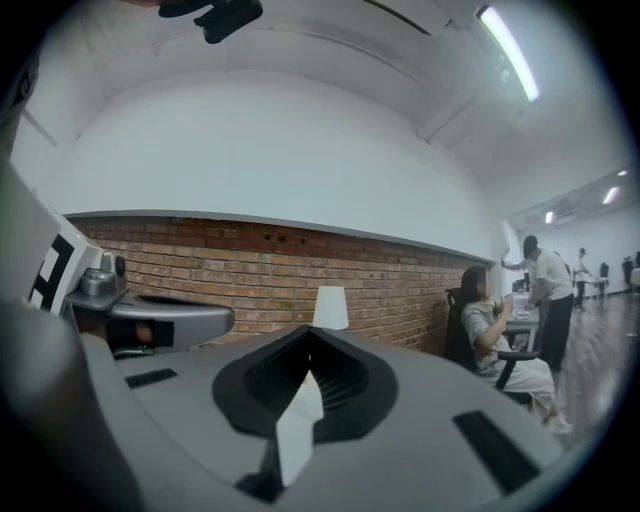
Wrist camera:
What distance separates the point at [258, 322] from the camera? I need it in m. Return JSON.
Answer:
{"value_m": 0.680}
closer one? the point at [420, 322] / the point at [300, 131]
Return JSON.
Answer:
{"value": "point at [300, 131]"}
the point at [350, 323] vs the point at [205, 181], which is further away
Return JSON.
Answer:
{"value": "point at [350, 323]"}
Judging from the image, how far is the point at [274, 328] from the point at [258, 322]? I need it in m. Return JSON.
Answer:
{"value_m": 0.084}
